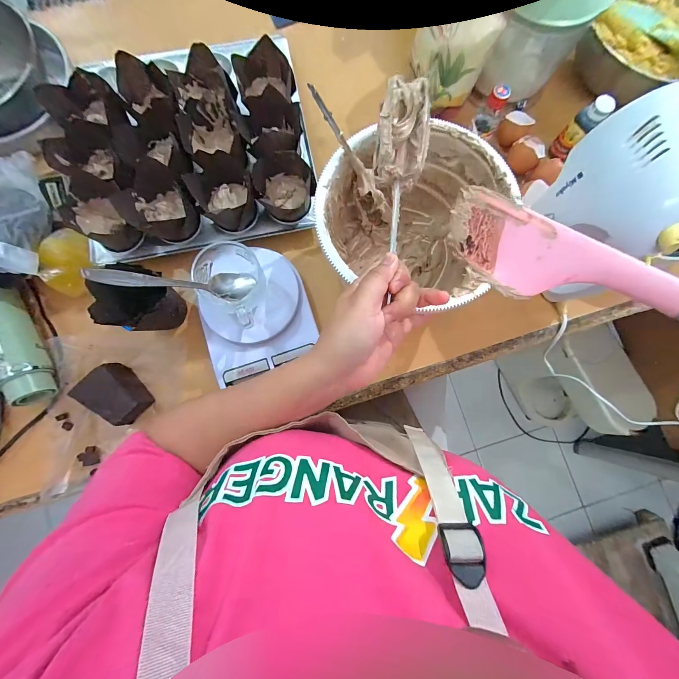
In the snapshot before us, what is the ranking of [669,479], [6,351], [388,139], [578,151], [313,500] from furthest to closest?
[669,479], [6,351], [578,151], [388,139], [313,500]

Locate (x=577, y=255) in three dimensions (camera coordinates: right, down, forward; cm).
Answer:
(19.9, -7.1, 25.3)

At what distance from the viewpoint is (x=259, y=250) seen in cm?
38.4

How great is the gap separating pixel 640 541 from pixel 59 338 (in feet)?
5.461

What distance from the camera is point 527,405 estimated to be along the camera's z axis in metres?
1.102

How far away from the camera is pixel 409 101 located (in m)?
0.245

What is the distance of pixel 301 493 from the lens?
0.699ft

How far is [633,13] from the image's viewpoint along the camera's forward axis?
40.5 centimetres

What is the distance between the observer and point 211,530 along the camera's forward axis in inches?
7.08

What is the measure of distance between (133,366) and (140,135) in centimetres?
30.4

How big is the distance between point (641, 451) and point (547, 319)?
94.9cm

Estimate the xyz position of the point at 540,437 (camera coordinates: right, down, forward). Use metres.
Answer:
(0.728, 0.356, 1.094)

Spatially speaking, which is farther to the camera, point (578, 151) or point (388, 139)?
point (578, 151)

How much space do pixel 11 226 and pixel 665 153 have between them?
66.1cm

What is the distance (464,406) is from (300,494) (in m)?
1.029

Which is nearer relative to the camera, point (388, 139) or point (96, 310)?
point (388, 139)

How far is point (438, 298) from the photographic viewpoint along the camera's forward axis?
243 millimetres

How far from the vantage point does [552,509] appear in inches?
42.20

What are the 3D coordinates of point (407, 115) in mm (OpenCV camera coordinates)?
(55, -183, 247)

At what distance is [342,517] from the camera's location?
201mm

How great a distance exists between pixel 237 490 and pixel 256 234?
0.323 m

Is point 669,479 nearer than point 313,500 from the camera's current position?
No

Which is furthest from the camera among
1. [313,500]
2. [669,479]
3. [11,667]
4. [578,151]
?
[669,479]
